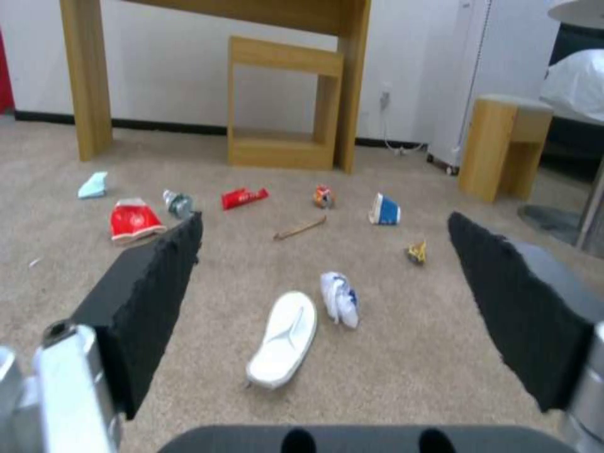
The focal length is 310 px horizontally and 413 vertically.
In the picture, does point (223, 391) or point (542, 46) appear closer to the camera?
point (223, 391)

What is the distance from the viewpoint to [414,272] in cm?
95.8

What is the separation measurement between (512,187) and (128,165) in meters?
2.102

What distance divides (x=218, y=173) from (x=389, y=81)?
150.4cm

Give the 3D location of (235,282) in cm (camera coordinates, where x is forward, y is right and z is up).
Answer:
(81.1, -18.2, -11.2)

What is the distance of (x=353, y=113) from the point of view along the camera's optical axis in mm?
1629

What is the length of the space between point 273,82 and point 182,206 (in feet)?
4.241

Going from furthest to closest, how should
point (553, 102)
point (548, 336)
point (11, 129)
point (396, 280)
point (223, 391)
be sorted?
point (553, 102)
point (11, 129)
point (396, 280)
point (223, 391)
point (548, 336)

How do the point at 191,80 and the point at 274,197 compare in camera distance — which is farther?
the point at 191,80

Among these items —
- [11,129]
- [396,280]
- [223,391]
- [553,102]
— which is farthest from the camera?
[553,102]

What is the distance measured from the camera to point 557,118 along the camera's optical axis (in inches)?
97.58

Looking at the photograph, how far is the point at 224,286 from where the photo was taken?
790mm

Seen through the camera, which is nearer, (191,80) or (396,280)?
(396,280)

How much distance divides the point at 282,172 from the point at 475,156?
1.069 metres

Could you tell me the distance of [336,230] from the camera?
1.134 meters

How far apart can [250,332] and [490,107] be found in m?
1.560

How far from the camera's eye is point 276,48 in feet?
4.900

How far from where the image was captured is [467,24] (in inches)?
72.59

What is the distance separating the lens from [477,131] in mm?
1638

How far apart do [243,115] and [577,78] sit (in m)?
2.527

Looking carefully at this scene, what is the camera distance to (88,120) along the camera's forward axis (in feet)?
4.626

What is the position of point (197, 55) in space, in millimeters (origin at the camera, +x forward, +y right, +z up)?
(1956, -692, 840)

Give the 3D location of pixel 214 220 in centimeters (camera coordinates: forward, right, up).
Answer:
(107.9, -31.9, 1.6)
